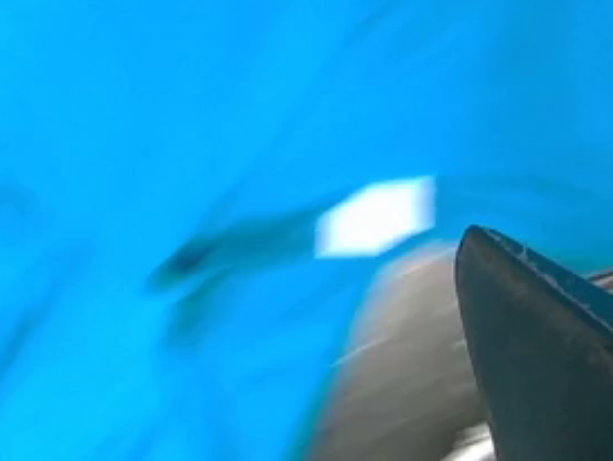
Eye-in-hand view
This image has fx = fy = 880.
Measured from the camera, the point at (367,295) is 14in away.
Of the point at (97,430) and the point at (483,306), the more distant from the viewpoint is the point at (97,430).
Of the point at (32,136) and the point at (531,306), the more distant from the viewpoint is the point at (32,136).
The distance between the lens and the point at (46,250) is 15in.
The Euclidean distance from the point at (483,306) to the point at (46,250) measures 11in.
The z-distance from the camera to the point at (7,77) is 15in.
